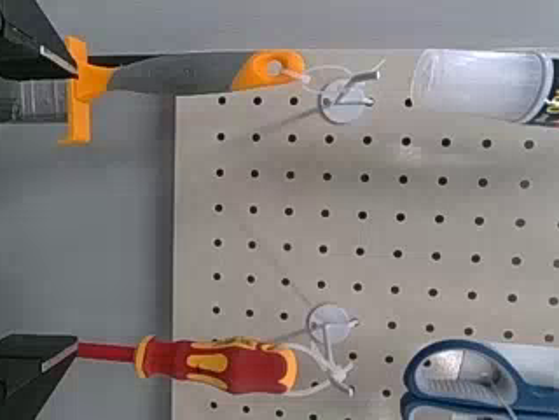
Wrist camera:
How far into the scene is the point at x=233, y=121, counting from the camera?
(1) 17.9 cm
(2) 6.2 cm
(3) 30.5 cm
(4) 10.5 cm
3
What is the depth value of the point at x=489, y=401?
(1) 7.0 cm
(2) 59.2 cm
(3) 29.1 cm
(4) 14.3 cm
3
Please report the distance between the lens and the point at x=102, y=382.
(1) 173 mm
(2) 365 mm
2
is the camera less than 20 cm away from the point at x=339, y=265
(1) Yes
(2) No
2
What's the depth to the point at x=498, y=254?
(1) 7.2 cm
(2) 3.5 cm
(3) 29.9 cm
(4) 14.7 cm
3
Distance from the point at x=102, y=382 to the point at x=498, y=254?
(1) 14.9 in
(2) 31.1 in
1
